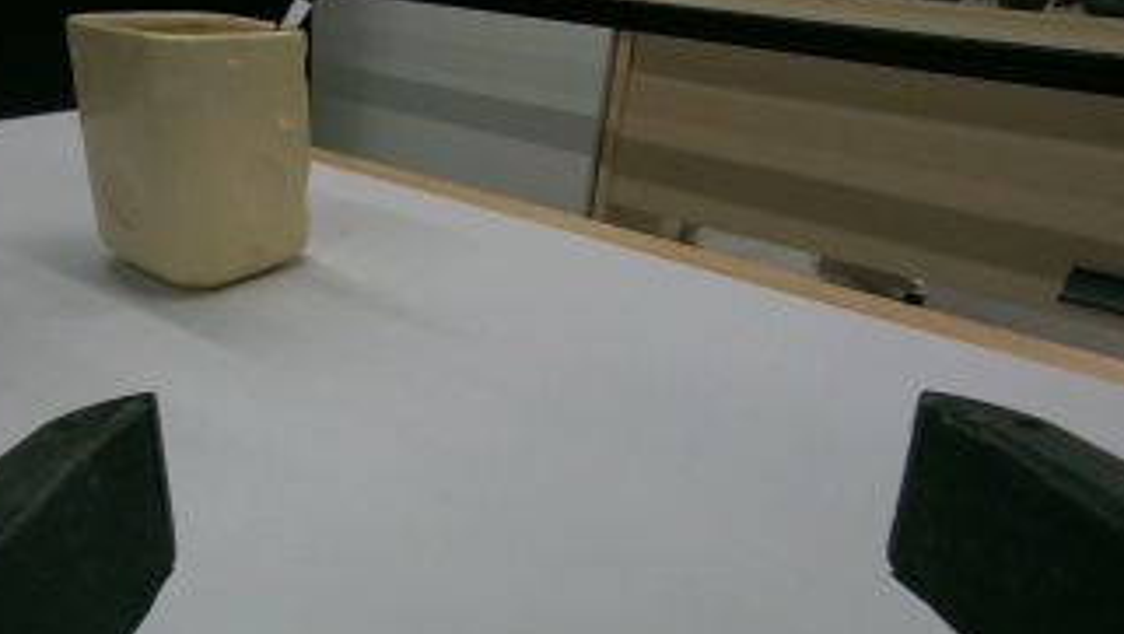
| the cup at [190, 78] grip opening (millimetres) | 99 |
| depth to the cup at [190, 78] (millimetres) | 300 |
